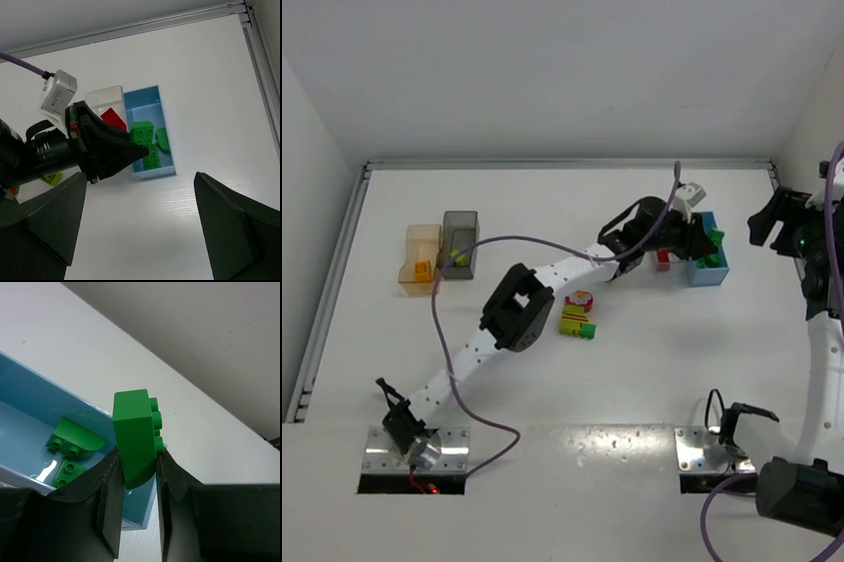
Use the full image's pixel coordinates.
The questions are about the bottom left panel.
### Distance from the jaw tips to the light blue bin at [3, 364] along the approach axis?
2.5 in

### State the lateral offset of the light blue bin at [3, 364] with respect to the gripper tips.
left by 4.2 in

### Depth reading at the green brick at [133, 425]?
4.4 in

